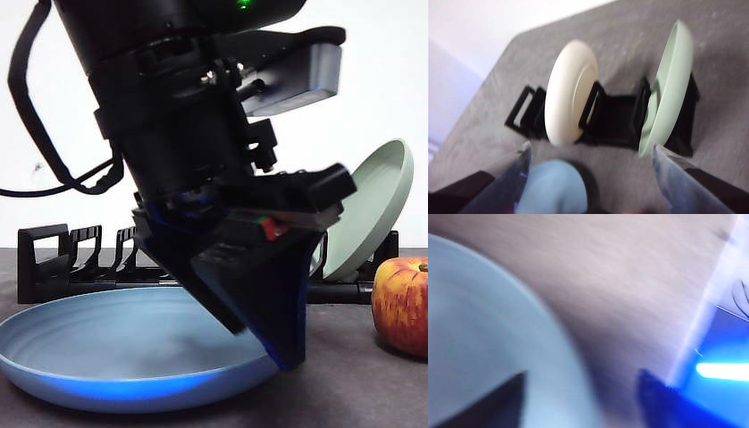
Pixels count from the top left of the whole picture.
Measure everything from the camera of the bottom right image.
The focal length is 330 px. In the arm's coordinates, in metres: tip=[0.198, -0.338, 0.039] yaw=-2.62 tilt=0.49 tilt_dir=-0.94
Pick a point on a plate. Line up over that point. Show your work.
Plate: pixel (434, 350)
Where the gripper would land: (586, 376)
Gap right in the picture ≈ -0.076 m
Gap up in the picture ≈ 0.014 m
Picture right, in the arm's axes = (cos(yaw), sin(yaw)) = (cos(-2.62), sin(-2.62)) = (-0.867, -0.498)
Picture up, in the arm's axes = (-sin(yaw), cos(yaw)) = (0.498, -0.867)
Move = gap right × picture right + gap up × picture up = -0.076 × (-0.867, -0.498) + 0.014 × (0.498, -0.867) = (0.073, 0.026) m
Target = tip + move = (0.198, -0.338) + (0.073, 0.026) = (0.271, -0.312) m
Distance to move = √(0.073² + 0.026²) = 0.077 m
Lined up to begin with (within 0.02 m)? 0.077 ≥ 0.02, so no
